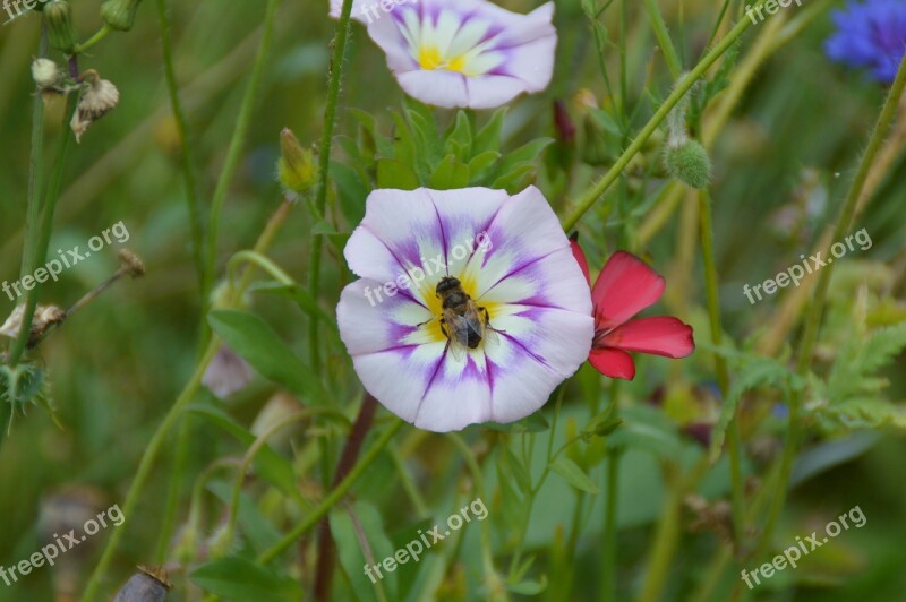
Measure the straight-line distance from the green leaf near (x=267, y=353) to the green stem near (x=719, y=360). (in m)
~0.091m
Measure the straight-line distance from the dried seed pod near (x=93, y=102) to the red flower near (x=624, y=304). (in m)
~0.094m
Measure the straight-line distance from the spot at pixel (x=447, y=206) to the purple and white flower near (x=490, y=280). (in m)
~0.017m
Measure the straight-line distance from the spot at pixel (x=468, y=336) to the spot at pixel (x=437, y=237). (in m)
~0.017m
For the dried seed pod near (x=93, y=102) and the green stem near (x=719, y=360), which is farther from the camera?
The green stem
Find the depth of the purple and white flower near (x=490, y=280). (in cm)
~28.8cm
